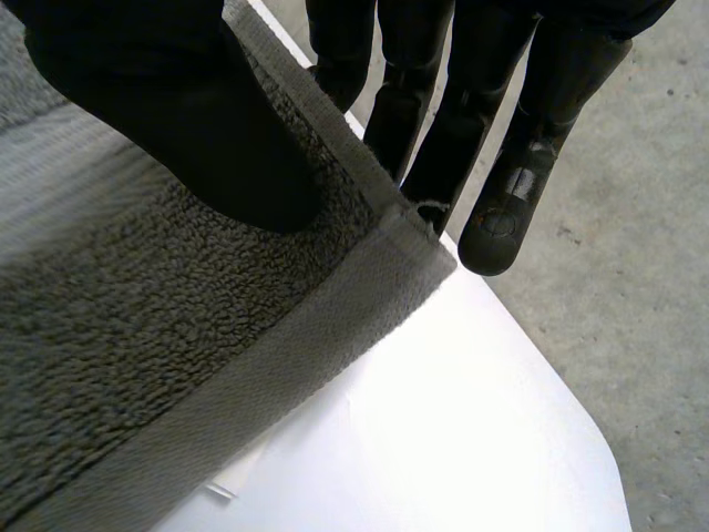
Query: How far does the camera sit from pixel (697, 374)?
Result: 46.5 cm
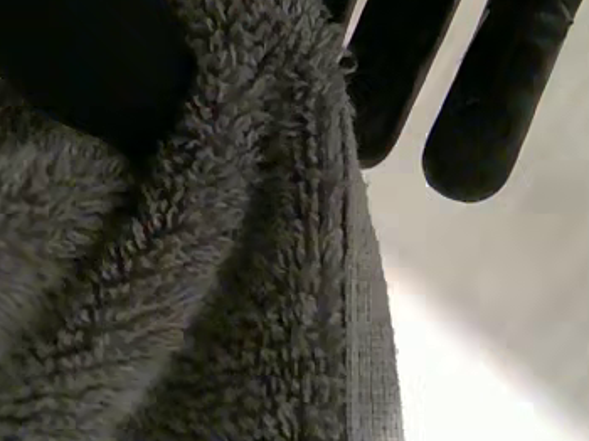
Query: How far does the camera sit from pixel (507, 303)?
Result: 63.9 cm
